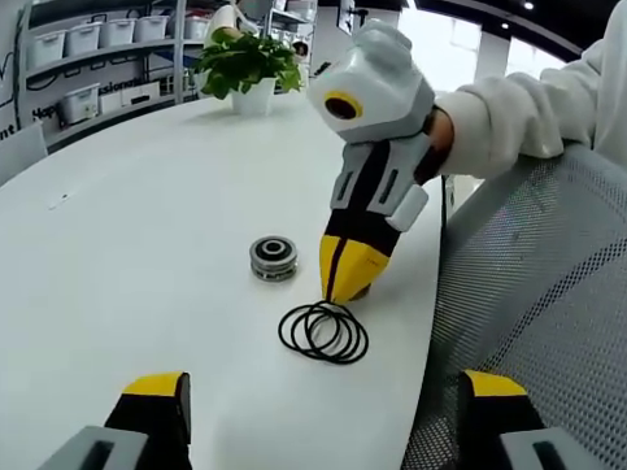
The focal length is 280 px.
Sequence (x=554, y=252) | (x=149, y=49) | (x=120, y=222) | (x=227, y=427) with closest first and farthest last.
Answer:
(x=227, y=427)
(x=554, y=252)
(x=120, y=222)
(x=149, y=49)

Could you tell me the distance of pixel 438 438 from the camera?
0.131 m

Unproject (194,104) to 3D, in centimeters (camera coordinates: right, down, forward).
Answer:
(-56.6, -61.4, 109.7)

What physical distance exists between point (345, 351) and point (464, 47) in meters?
6.076

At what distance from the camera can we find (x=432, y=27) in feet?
12.865

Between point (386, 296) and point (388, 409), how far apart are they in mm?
102

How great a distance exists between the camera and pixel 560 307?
0.127 metres

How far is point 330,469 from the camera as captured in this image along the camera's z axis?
11.0 centimetres

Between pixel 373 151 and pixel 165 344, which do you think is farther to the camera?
pixel 373 151

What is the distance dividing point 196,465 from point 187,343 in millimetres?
89

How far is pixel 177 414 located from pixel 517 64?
21.067ft

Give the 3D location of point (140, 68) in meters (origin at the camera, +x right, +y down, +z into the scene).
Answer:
(-1.844, -1.773, 2.058)

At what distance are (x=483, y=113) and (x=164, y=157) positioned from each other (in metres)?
0.538

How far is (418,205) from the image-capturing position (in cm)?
17.3

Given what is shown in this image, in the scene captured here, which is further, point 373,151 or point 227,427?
point 373,151

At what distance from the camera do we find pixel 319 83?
16.9cm

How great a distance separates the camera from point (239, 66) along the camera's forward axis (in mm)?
706

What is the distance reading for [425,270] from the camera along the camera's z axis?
25.6cm

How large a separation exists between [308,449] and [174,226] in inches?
10.47

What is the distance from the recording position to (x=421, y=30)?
4.050 m

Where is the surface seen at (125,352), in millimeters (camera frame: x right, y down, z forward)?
(-143, 84, 156)

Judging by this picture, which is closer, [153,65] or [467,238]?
[467,238]

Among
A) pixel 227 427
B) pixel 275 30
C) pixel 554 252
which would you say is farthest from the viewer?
pixel 275 30
